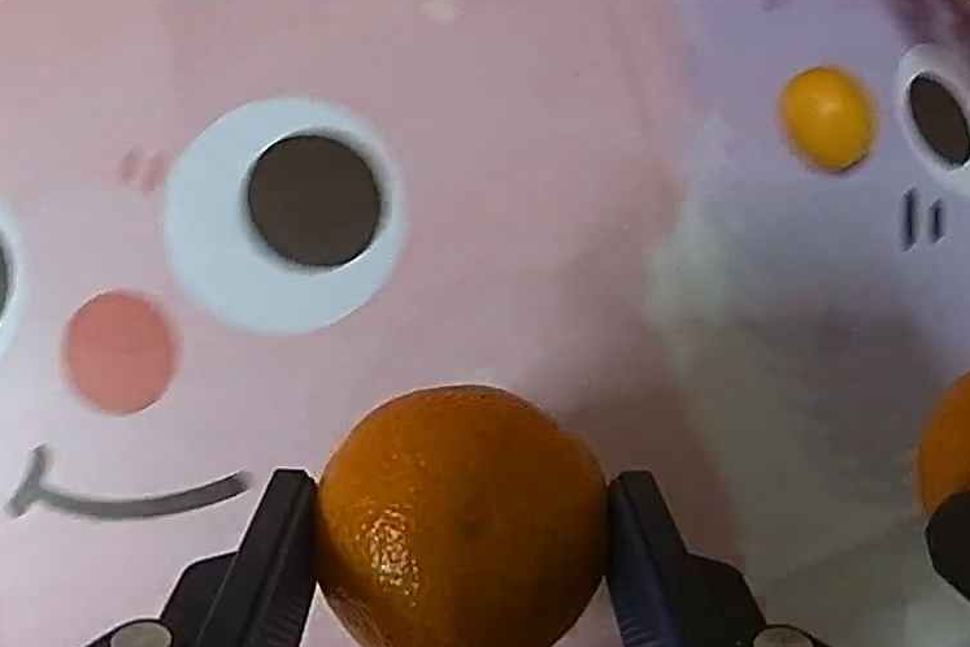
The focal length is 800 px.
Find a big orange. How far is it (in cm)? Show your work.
Position in the image: (457, 504)
Edge pixels: (318, 533), (607, 533)
Size in pixels = 607 - 318 = 289 px
Physical size ≈ 4.1 cm
Depth = focal length · physical size / size in pixels = 800 · 4.1 / 289 = 11.3 cm
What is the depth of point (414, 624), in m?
0.102
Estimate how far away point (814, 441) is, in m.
0.237
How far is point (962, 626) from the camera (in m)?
0.236
